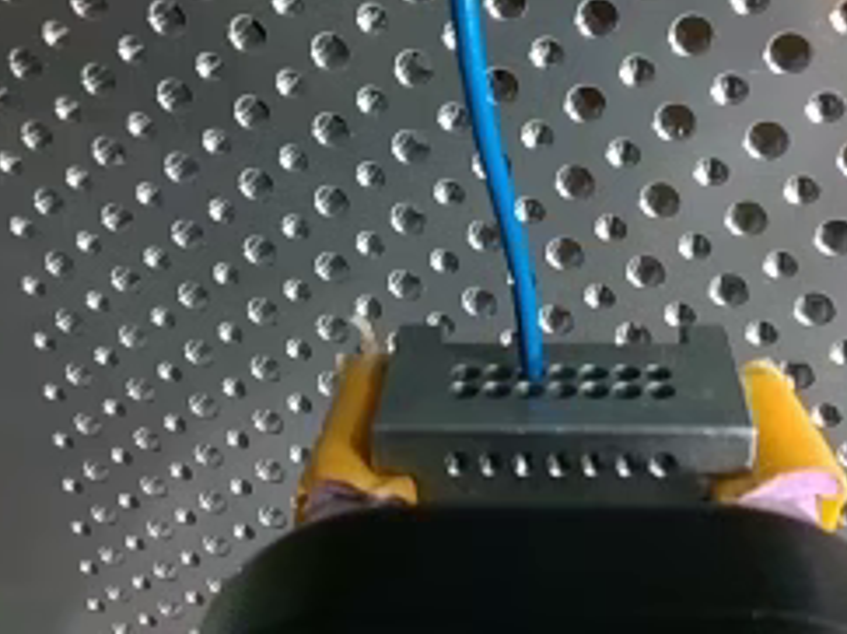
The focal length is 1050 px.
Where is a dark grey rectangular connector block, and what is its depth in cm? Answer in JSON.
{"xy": [610, 432], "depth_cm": 11.0}
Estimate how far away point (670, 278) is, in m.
0.252
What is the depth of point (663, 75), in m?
0.226
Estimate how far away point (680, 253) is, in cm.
24.8
